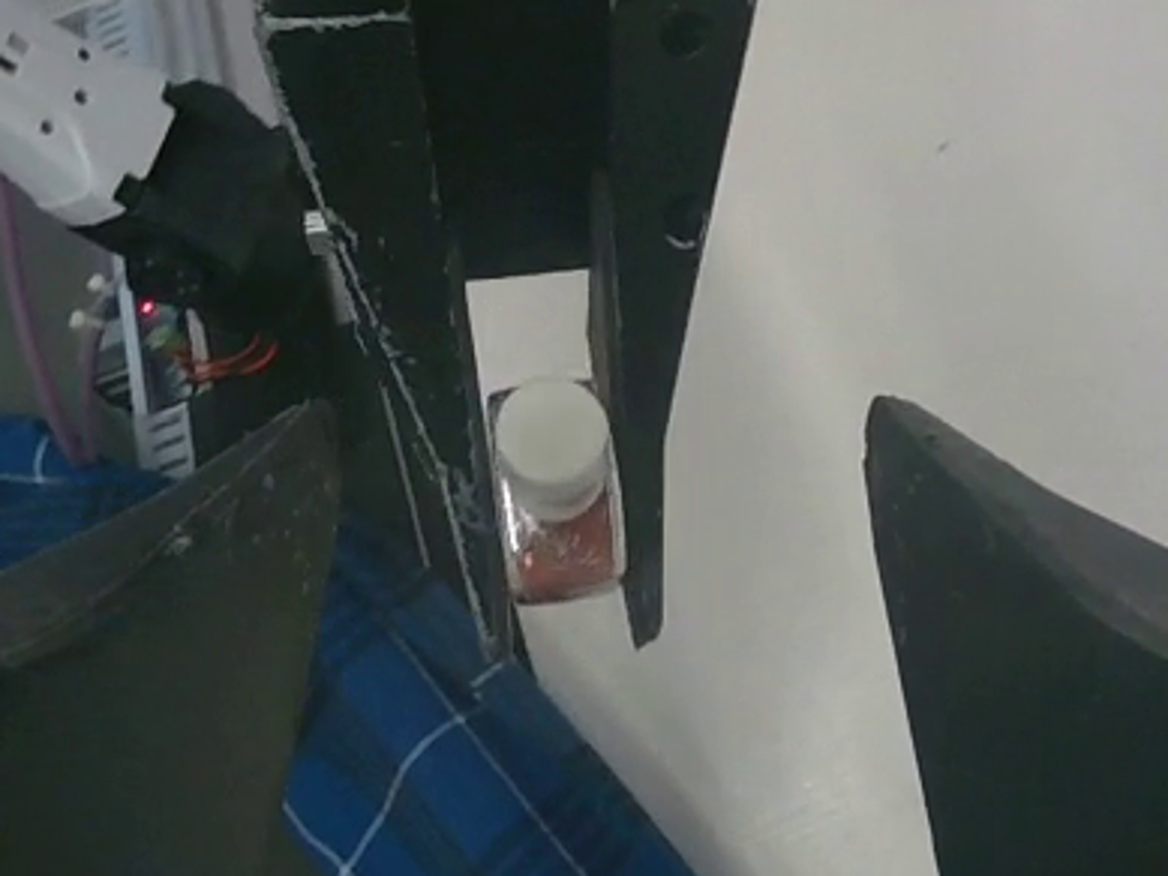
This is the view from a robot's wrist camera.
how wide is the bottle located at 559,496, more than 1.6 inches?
no
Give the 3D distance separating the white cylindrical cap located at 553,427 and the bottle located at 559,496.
A straight line from the white cylindrical cap located at 553,427 to the bottle located at 559,496 would be 0.5 inches long.
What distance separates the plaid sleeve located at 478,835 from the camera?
The plaid sleeve located at 478,835 lies at roughly 17.1 inches from the camera.
